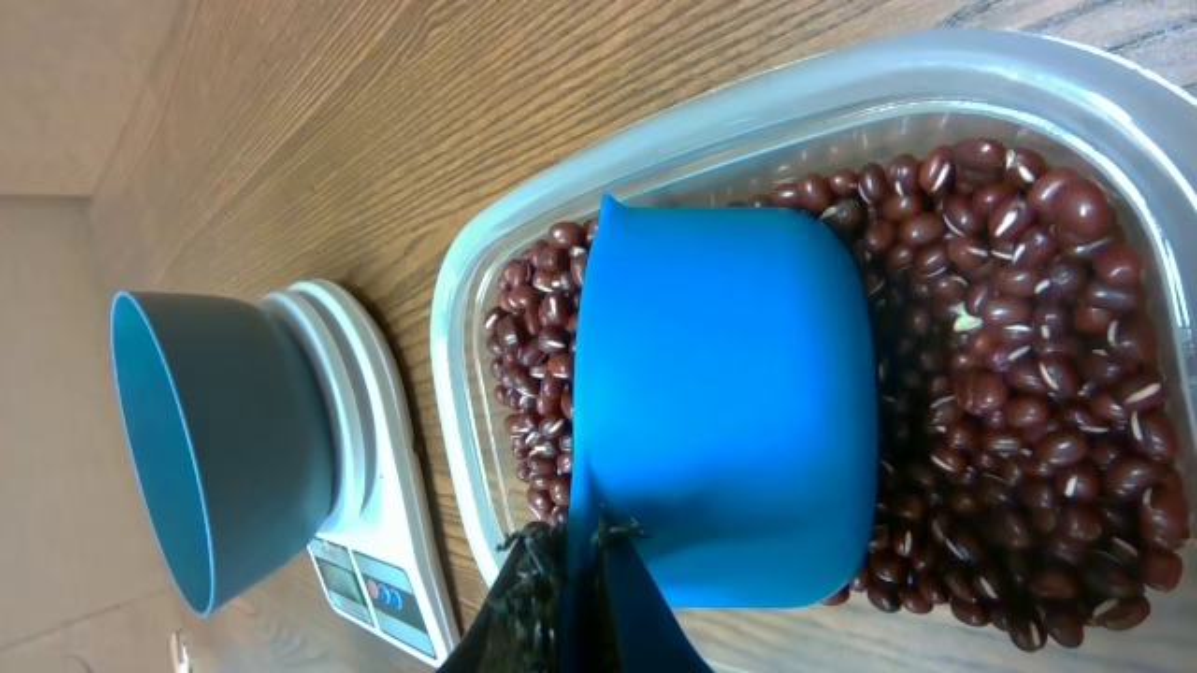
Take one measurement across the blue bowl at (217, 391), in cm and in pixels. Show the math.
Real span: about 13.9 cm
Edges: (193, 295), (264, 577)
Span in pixels = sqrt((264 - 193)^2 + (577 - 295)^2) = 291 px
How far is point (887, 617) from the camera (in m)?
0.17
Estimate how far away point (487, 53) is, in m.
0.24
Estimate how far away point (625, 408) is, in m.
0.09
